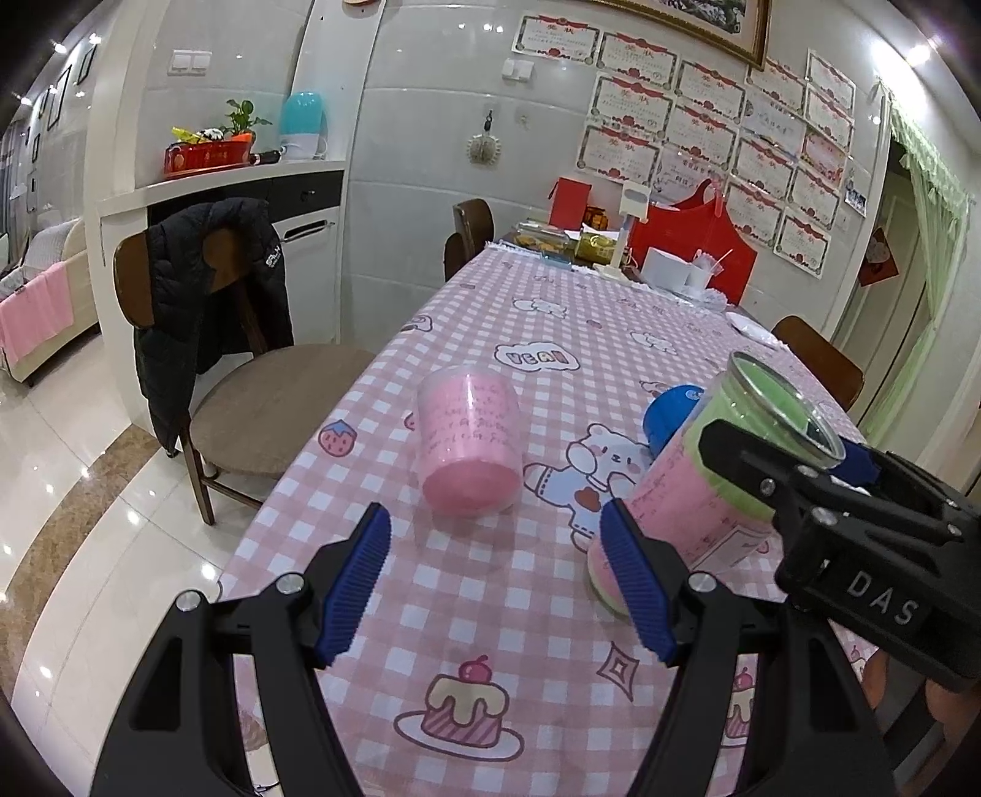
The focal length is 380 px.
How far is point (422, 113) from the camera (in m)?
1.020
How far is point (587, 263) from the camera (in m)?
0.842
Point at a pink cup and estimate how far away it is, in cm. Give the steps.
Position in the image: (468, 419)
Endpoints: (469, 365), (470, 516)
Size in the image = √((470 - 469)² + (516 - 365)²) = 151 px
Physical size ≈ 8.6 cm
Depth = focal length · physical size / size in the image = 380 · 8.6 / 151 = 21.6 cm
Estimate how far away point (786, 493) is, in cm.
8.1
